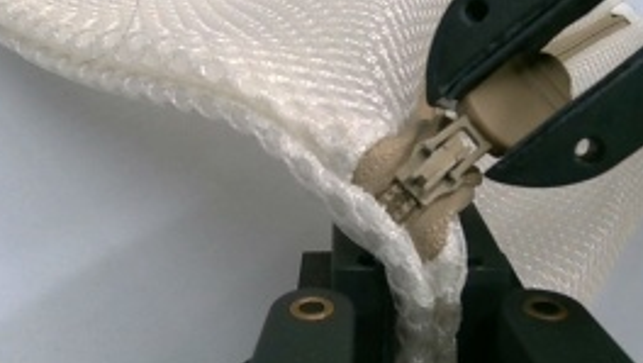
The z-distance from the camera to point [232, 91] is 3 in.
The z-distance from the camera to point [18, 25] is 4 in.
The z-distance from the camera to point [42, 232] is 4 in.
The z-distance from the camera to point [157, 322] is 4 in.
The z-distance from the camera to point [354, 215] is 3 in.
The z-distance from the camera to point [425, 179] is 3 in.
